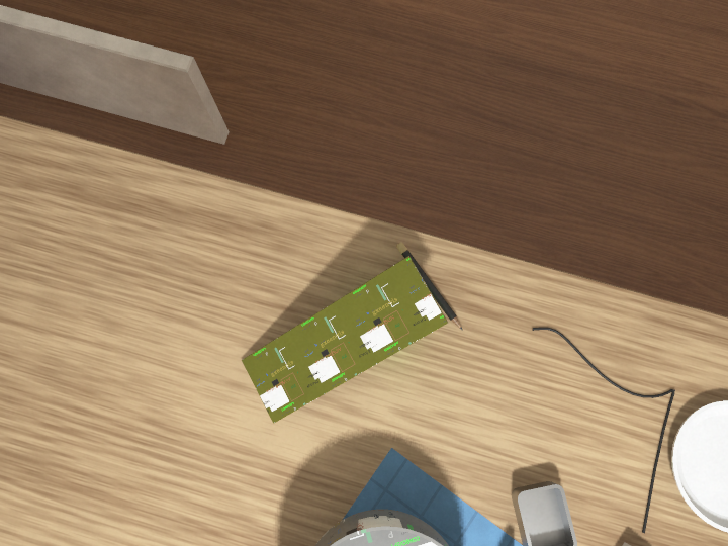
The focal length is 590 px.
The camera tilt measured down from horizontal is 78 deg.
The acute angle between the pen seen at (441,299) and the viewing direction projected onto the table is 39 deg.
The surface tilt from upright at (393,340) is 68 deg.
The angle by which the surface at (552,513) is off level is 0 deg.
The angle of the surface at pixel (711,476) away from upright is 90 deg.
